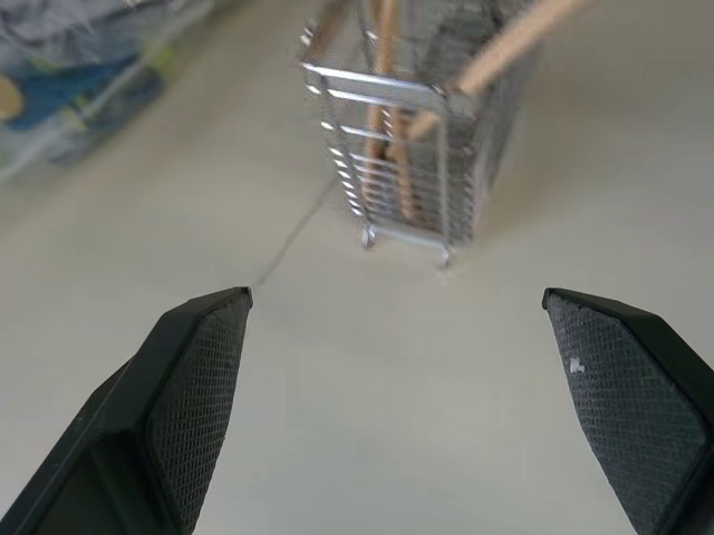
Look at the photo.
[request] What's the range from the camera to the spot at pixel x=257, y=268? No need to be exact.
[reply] The camera is 13 in from the spot at pixel x=257, y=268.
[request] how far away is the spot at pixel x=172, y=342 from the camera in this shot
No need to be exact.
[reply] 3 in.
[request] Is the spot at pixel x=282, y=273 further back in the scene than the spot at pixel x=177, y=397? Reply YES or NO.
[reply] YES
